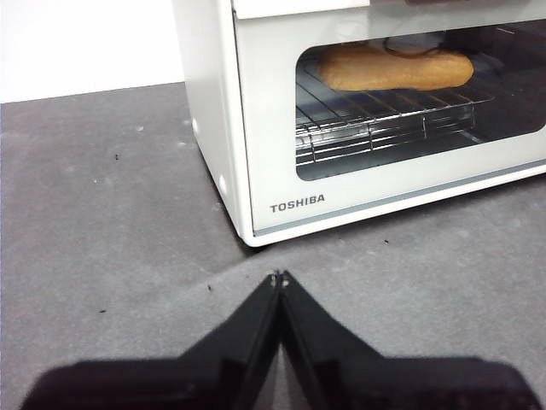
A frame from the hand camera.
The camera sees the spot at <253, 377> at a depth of 0.080 m.
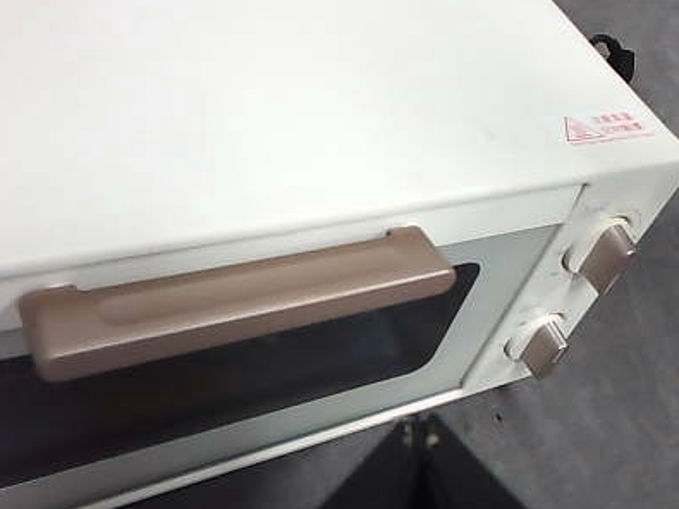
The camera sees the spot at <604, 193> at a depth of 0.326 m.
